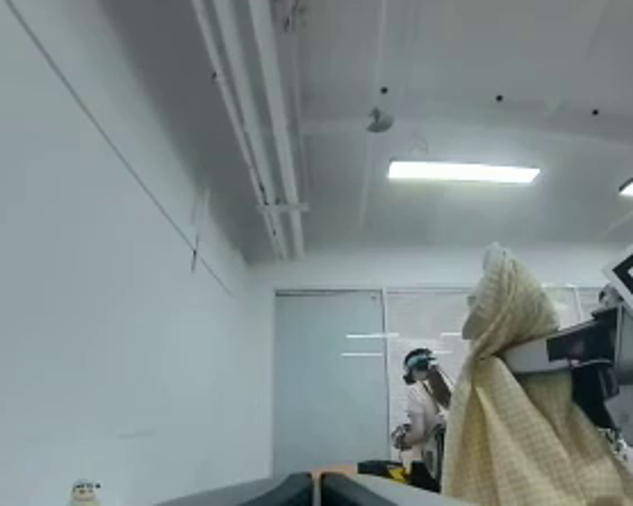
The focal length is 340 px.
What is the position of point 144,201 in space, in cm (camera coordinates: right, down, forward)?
(-80.9, -25.9, 154.4)

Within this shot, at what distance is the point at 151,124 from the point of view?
1.635 metres

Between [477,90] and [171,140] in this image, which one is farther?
[477,90]

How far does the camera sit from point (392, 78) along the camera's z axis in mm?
2888

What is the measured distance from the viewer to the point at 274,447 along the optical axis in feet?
9.070

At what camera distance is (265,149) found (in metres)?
2.200

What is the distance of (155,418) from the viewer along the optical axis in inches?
55.04

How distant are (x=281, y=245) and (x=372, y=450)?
2099 millimetres

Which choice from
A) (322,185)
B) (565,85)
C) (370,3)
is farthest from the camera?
(322,185)

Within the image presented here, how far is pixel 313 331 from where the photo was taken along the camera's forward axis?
3.242 metres

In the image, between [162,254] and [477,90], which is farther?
[477,90]

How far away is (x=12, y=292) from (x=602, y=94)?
4367mm

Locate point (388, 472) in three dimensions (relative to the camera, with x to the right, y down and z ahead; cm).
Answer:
(49.4, 146.5, 199.0)

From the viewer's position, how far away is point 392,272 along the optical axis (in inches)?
136.92

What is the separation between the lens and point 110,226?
4.116 feet

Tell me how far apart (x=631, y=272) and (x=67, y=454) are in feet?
4.412

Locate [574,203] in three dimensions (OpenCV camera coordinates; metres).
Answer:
(3.214, -0.708, 3.772)

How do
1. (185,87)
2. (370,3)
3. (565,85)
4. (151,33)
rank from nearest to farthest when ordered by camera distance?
(151,33) → (185,87) → (370,3) → (565,85)

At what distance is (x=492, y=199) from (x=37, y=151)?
4.041 meters

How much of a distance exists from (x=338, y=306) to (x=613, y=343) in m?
3.176

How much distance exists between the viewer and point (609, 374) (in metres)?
0.210

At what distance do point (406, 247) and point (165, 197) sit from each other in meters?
2.550

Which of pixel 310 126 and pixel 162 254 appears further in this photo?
pixel 310 126
